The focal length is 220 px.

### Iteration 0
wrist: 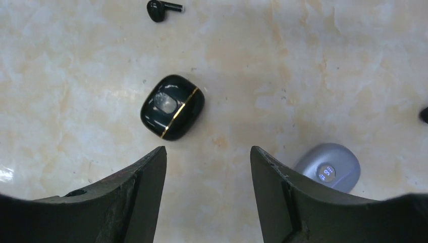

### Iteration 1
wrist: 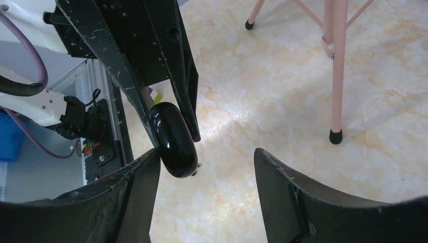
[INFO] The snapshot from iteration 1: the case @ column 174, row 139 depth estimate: 14 centimeters
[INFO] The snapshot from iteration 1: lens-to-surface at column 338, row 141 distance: 36 centimeters
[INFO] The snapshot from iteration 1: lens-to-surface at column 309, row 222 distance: 7 centimeters
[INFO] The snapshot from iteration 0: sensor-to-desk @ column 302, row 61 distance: 21 centimeters
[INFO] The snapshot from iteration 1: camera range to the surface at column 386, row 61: 38 centimeters
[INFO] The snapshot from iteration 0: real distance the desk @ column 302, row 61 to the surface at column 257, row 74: 5 centimeters
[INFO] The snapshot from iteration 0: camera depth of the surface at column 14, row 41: 19 centimeters
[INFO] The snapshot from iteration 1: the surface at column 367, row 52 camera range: 40 centimeters
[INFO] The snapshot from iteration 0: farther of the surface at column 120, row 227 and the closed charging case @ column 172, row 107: the closed charging case @ column 172, row 107
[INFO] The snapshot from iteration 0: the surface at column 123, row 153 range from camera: 20 centimeters
